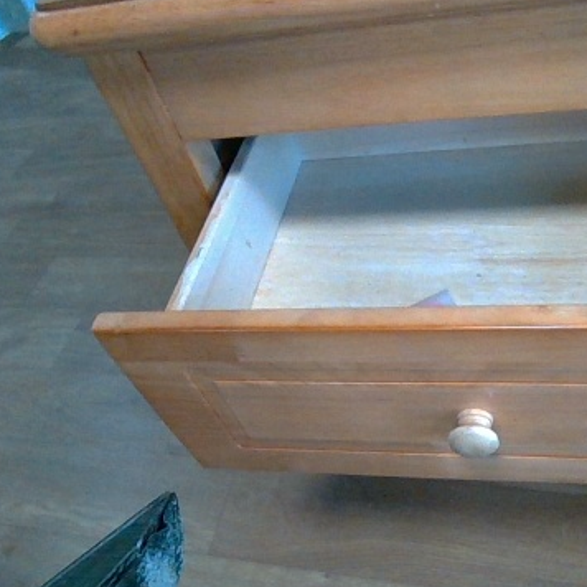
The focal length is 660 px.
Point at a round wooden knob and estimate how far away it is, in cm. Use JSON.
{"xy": [474, 441], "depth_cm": 32.5}
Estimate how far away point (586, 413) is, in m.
0.315
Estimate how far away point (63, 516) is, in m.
0.752
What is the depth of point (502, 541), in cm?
63.4
